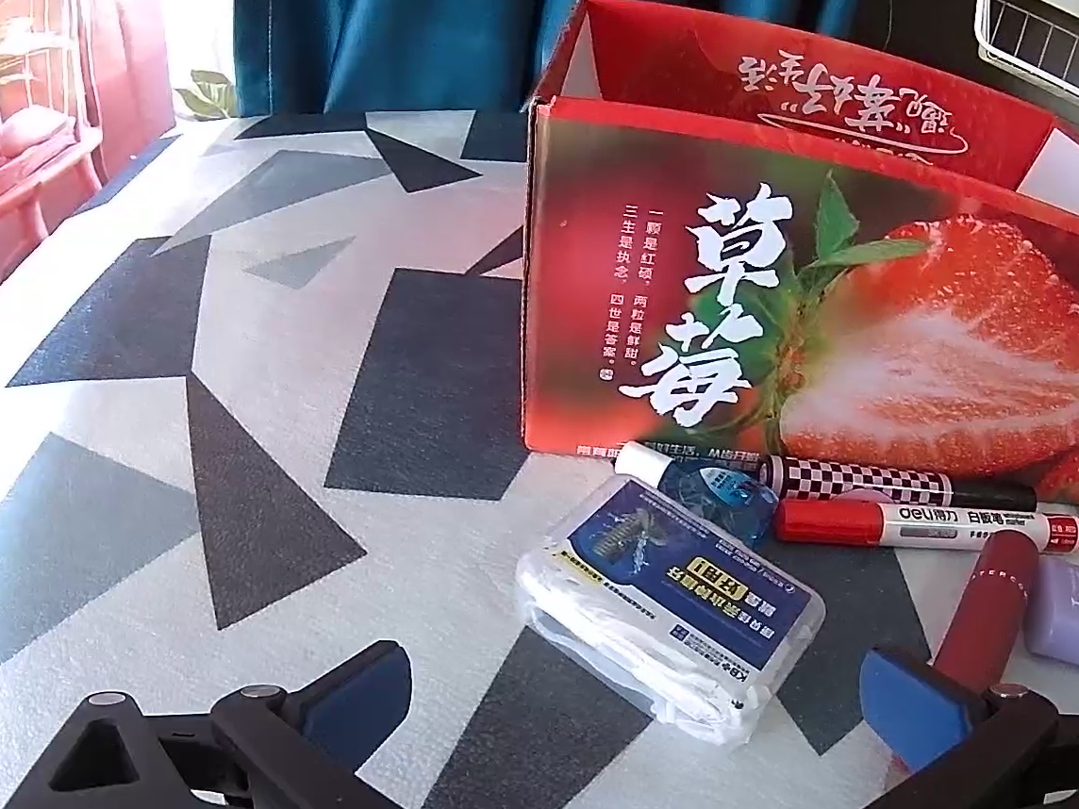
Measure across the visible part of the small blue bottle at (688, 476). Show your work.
Actual size ≈ 5.5 cm
Opposite edges: (629, 443), (770, 522)
Apparent size = √((770 − 629)² + (522 − 443)²) = 162 px
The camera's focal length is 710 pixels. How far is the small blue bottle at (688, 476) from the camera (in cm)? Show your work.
Distance = focal length × actual size / apparent size = 710 × 5.5 / 162 = 24.1 cm
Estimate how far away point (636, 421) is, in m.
0.240
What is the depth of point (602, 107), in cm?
16.3
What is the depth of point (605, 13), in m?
0.316
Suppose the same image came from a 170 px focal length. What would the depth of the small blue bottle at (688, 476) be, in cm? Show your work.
Distance = focal length × actual size / apparent size = 170 × 5.5 / 162 = 5.8 cm
